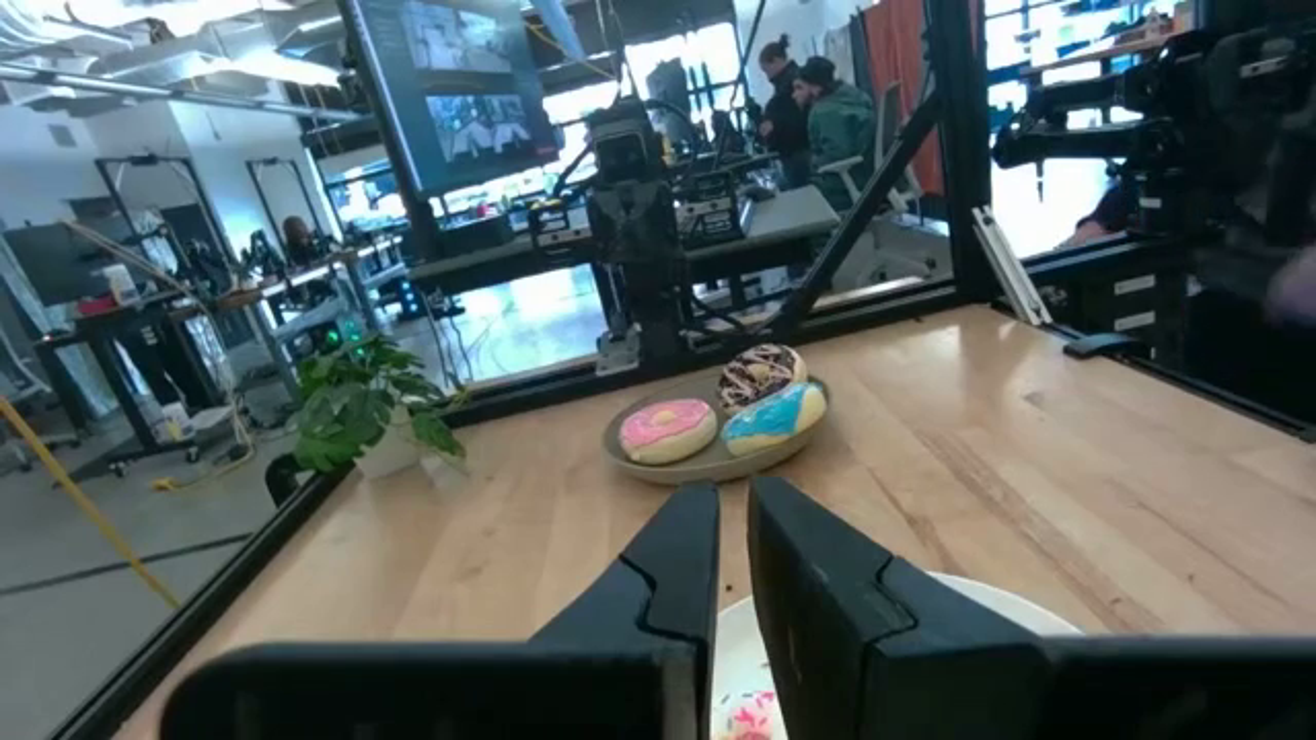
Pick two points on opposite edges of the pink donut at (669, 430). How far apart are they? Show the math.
Physical size ≈ 7.7 cm
Edge pixels: (623, 446), (715, 415)
Apparent size = √((715 − 623)² + (446 − 415)²) = 97 px
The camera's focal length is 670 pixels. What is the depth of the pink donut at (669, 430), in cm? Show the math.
Depth = focal length × physical size / apparent size = 670 × 7.7 / 97 = 53.2 cm
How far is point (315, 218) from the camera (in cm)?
420.9
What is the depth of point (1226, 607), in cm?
28.4
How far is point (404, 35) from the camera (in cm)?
107.2
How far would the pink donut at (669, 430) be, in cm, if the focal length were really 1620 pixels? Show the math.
Depth = focal length × physical size / apparent size = 1620 × 7.7 / 97 = 128.6 cm
